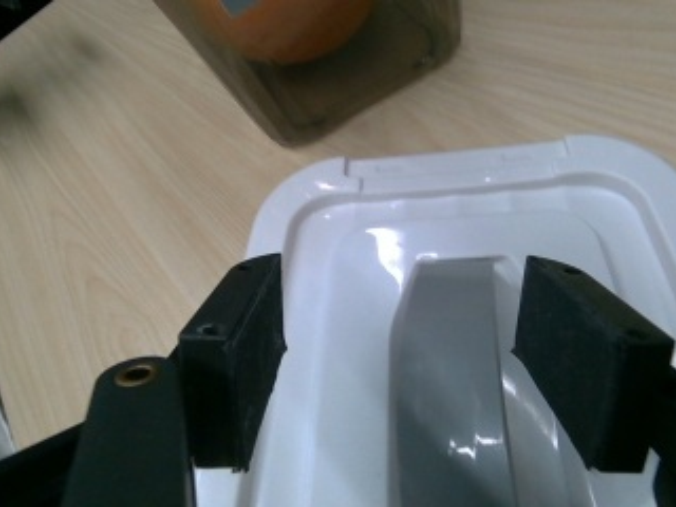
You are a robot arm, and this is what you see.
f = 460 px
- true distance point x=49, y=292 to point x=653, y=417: 30.2cm
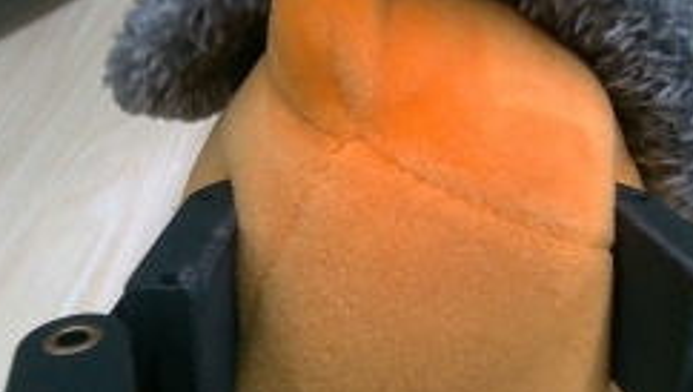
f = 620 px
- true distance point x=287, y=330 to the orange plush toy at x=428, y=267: 2.0cm
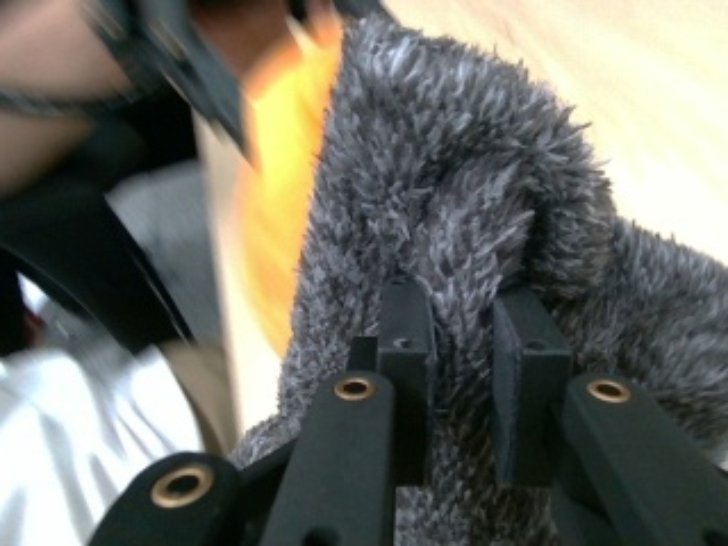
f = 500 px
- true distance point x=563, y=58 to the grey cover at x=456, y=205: 32.2cm
